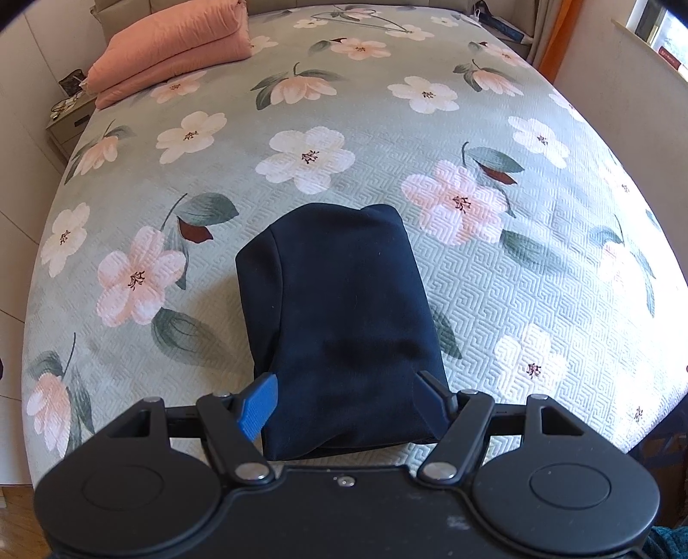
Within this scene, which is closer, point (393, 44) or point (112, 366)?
point (112, 366)

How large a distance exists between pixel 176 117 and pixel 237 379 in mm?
756

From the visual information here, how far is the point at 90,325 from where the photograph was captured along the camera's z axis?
0.470 meters

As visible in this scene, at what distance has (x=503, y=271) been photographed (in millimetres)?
533

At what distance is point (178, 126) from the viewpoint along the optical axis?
68.4cm

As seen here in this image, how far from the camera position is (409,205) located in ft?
1.926

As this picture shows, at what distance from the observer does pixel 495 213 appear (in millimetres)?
588

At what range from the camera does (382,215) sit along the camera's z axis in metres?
0.488

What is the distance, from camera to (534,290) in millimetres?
521

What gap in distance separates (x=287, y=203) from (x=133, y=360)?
15.84 inches

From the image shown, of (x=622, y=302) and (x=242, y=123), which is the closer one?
(x=622, y=302)

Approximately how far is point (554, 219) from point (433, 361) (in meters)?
0.470

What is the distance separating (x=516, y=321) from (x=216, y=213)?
0.589m

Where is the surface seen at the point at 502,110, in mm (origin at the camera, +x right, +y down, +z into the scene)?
(445, -551, 732)

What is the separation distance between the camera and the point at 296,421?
0.374 metres

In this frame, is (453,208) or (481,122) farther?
(481,122)

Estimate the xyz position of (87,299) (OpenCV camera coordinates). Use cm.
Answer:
(-53.7, 0.0, 49.4)
